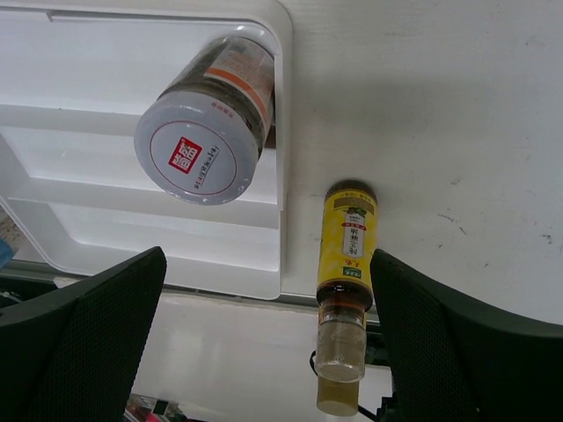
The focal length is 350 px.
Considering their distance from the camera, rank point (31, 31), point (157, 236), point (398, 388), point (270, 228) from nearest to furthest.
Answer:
1. point (398, 388)
2. point (31, 31)
3. point (270, 228)
4. point (157, 236)

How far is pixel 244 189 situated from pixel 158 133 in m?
0.050

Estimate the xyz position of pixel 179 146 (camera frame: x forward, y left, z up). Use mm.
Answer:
(167, 49, 34)

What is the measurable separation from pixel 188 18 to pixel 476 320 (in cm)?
19.3

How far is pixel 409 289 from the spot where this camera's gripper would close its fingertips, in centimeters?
6.5

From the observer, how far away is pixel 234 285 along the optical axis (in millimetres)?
377

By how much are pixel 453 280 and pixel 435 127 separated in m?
0.179

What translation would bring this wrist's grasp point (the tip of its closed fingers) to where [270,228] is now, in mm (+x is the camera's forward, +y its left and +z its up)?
(176, 4, 5)

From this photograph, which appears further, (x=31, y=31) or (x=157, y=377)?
(x=157, y=377)

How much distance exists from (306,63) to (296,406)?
0.668 m

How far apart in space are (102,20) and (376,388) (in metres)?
0.596

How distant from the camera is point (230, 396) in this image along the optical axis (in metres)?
0.716

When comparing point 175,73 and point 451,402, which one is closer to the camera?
point 451,402

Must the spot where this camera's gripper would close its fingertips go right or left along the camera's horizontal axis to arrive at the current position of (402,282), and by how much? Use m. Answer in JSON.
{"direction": "right", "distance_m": 0.044}

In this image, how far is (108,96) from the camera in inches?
10.36

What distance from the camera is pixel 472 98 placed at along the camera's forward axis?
22.3 cm

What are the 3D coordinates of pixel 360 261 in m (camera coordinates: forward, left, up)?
(0.228, -0.052, -0.030)

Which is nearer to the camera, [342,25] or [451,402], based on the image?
[451,402]

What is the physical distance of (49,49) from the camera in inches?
9.62

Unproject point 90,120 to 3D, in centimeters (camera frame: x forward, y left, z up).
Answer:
(27.6, 15.5, 7.7)

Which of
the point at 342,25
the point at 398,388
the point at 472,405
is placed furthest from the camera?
the point at 342,25

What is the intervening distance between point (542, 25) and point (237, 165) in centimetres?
18.7

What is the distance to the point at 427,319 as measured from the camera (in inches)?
3.58

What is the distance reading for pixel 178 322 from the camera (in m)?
0.514

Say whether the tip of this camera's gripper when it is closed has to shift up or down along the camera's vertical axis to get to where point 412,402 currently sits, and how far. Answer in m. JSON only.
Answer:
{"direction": "down", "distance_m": 0.039}

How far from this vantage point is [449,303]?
0.086 meters

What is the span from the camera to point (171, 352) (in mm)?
606
